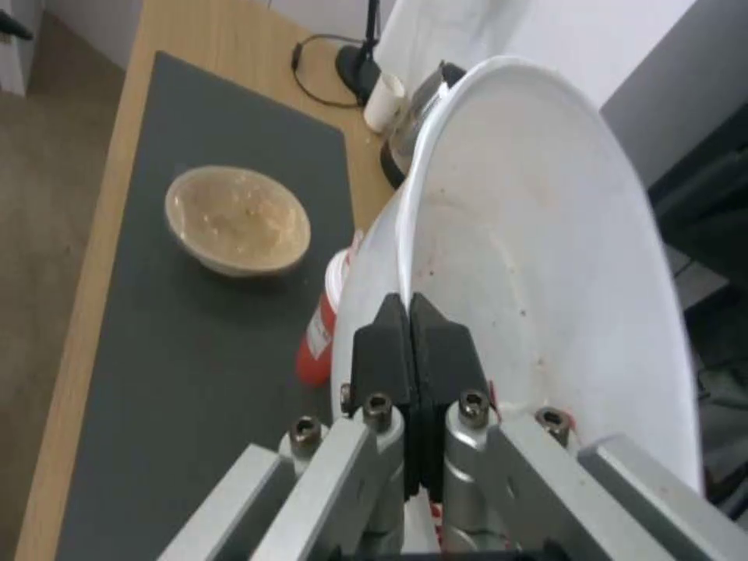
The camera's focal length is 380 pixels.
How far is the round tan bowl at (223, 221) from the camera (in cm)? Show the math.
Real size ~ 21.1 cm
Endpoints: (167, 221), (308, 221)
Size in pixels = 308 - 167 = 141 px
Distance from the camera = focal length * real size / size in pixels = 380 * 21.1 / 141 = 56.9 cm
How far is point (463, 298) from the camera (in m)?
0.233
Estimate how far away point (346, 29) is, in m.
1.337
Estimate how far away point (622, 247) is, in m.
0.234
